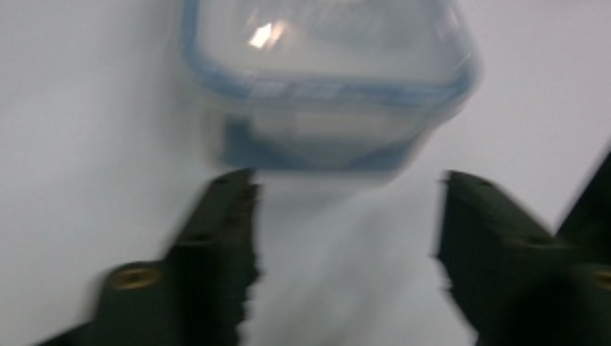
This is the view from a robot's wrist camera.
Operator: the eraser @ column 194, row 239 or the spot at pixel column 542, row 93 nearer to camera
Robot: I can't see the eraser here.
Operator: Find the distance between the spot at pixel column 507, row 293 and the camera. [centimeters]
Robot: 7.4 cm from the camera.
